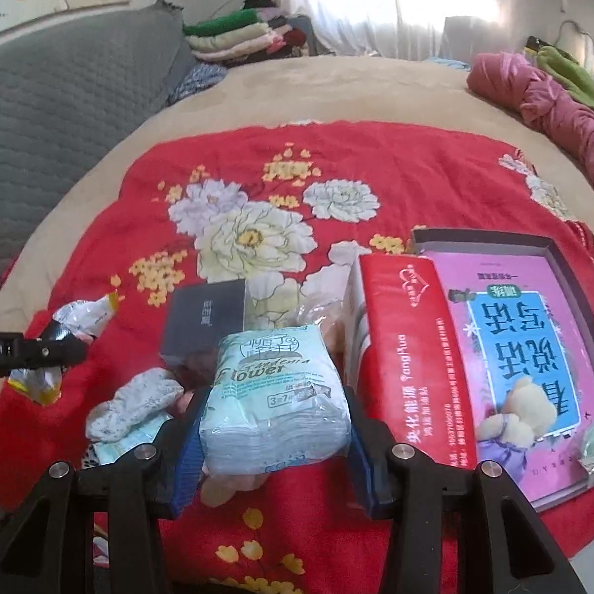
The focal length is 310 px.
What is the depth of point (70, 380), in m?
0.299
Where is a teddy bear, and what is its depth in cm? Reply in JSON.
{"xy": [504, 436], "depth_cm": 17.2}
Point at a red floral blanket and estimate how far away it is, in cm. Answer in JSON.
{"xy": [279, 208], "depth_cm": 41.9}
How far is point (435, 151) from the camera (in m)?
0.450
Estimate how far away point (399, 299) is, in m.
0.201
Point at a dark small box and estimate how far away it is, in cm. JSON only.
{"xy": [205, 313], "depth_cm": 25.8}
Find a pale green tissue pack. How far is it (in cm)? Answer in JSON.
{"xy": [277, 409], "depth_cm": 9.7}
